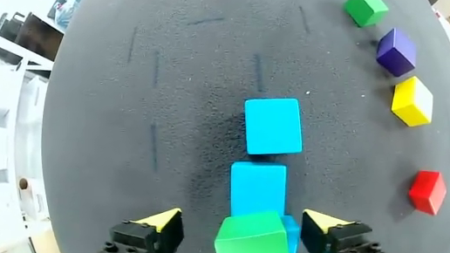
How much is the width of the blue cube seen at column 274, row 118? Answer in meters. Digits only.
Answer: 0.029
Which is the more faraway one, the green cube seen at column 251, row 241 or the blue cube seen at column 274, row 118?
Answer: blue cube
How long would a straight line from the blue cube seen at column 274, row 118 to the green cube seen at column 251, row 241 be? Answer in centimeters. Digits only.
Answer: 6.2
